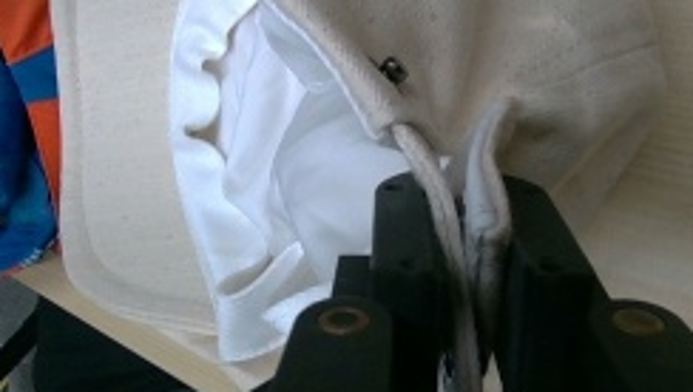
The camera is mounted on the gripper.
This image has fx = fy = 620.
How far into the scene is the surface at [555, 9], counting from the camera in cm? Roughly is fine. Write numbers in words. twelve centimetres
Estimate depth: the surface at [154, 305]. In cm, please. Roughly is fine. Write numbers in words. twenty-eight centimetres
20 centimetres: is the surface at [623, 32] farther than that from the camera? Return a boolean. false
